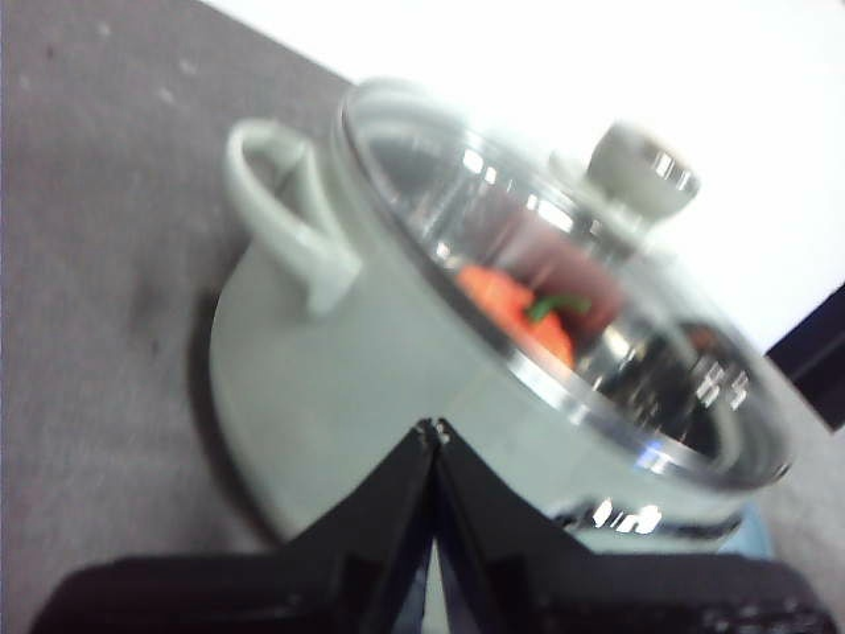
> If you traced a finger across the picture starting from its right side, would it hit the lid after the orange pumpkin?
No.
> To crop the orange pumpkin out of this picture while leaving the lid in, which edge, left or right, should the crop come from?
Left.
